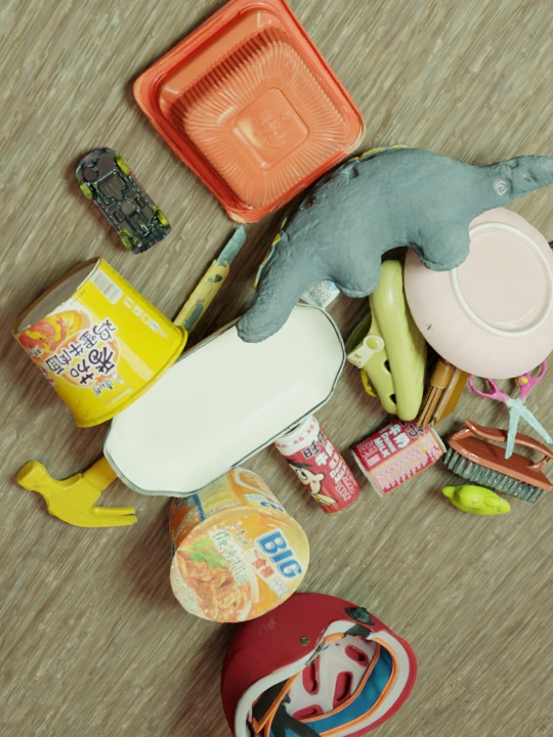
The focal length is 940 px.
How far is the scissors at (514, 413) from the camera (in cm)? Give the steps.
Edge pixels: (490, 378), (507, 459)
Actual span parallel to the image plane ≈ 9.6 cm
Apparent span = √((507 − 490)² + (459 − 378)²) = 83 px
Distance from the camera = focal length × actual span ÷ apparent span = 940 × 9.6 ÷ 83 = 108.7 cm
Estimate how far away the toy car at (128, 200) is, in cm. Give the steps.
Edge pixels: (85, 153), (154, 245)
Actual span parallel to the image plane ≈ 10.7 cm
Apparent span = √((154 − 85)² + (245 − 153)²) = 115 px
Distance from the camera = focal length × actual span ÷ apparent span = 940 × 10.7 ÷ 115 = 87.5 cm
